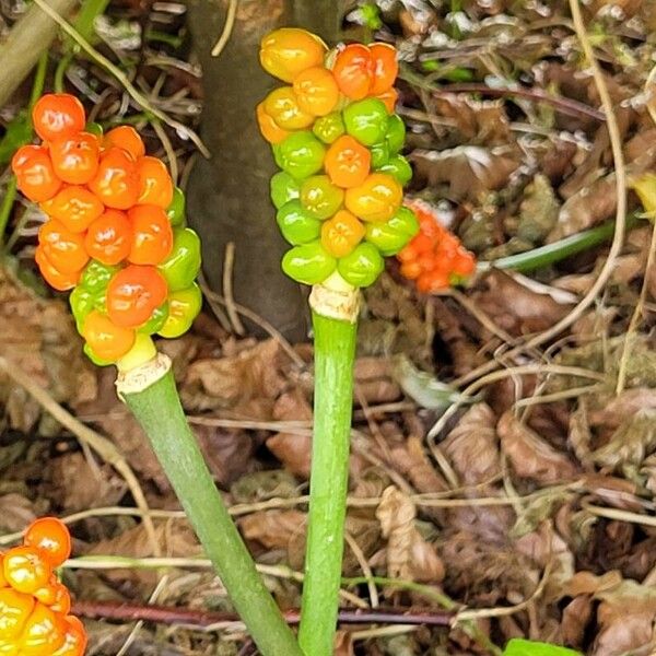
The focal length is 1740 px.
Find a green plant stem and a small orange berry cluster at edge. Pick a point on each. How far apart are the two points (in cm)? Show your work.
Green plant stem: at (557, 248), depth ≈ 73.0 cm
Small orange berry cluster at edge: at (434, 254), depth ≈ 66.9 cm
Difference across the image ≈ 5.5 cm
Depth difference = 73.0 − 66.9 = 6.1 cm
Total distance = √(difference across the image² + depth difference²) = √(5.5² + 6.1²) = 8.2 cm
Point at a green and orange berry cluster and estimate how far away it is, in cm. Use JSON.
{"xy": [108, 232], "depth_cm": 45.1}
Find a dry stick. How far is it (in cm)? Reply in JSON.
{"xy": [213, 618], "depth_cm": 58.6}
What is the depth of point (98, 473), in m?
0.640
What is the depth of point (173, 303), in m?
0.483
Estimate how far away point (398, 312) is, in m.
0.701
